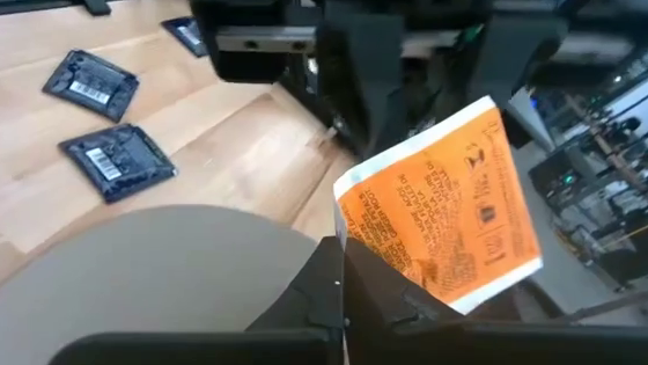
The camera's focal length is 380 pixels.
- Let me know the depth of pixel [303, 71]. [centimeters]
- About 56.4cm.
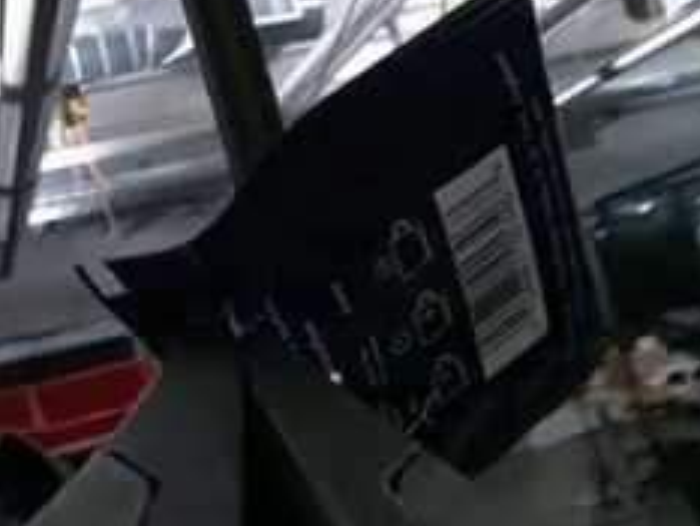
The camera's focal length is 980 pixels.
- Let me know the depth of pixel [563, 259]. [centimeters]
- About 13.8cm.
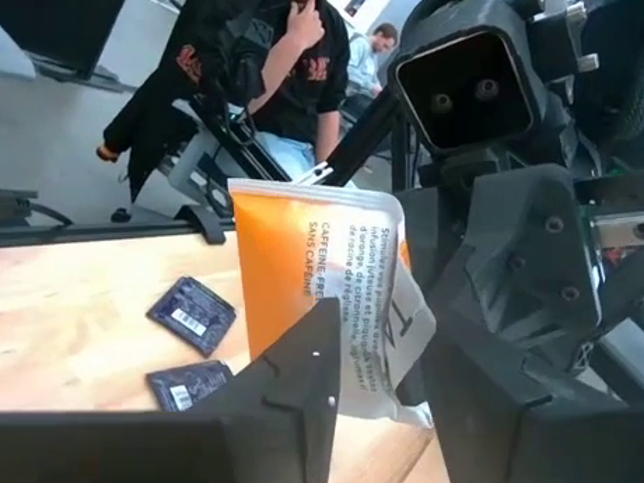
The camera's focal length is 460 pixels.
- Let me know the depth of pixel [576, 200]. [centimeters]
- About 13.7cm.
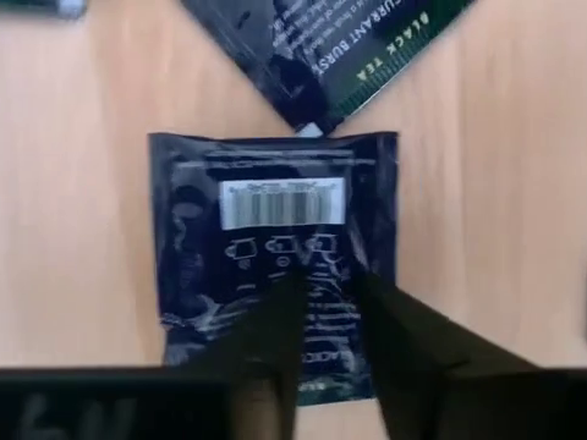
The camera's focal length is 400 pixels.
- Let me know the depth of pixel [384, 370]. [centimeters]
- About 8.3cm.
